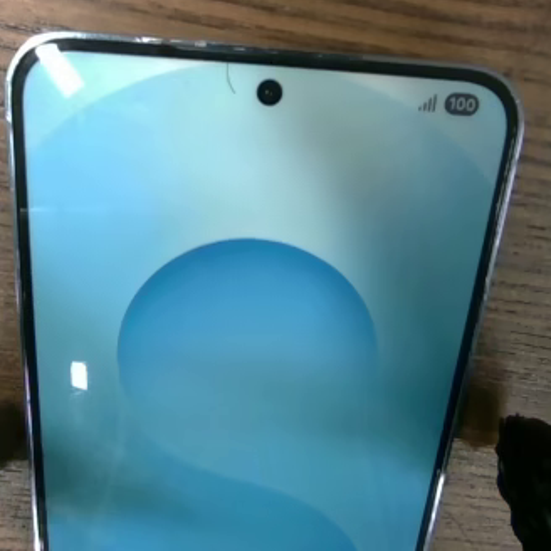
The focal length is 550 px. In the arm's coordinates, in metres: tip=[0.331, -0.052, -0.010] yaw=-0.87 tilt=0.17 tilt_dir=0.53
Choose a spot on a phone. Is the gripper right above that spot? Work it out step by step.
Phone: at (256, 283)
Spot straight below the gripper: (251, 440)
Offset right in the picture ≈ 0.000 m
Offset up in the picture ≈ 0.030 m
Picture right, in the arm's axes = (cos(yaw), sin(yaw)) = (cos(-0.87), sin(-0.87)) = (0.645, -0.764)
Picture up, in the arm's axes = (-sin(yaw), cos(yaw)) = (0.764, 0.645)
Move = offset right · picture right + offset up · picture up = 0.000 · (0.645, -0.764) + 0.030 · (0.764, 0.645) = (0.023, 0.019) m
Goal = tip + move = (0.331, -0.052) + (0.023, 0.019) = (0.354, -0.033) m
Length of the move = √(0.023² + 0.019²) = 0.030 m
Lined up (within 0.02 m)? 0.030 ≥ 0.02, so no
